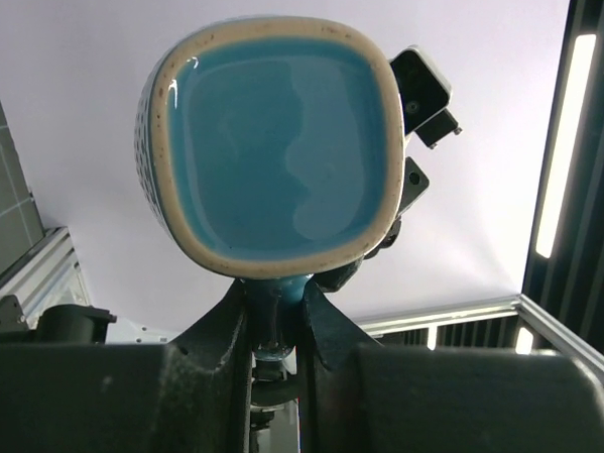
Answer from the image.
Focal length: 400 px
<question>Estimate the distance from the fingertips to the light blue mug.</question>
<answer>6.8 cm</answer>
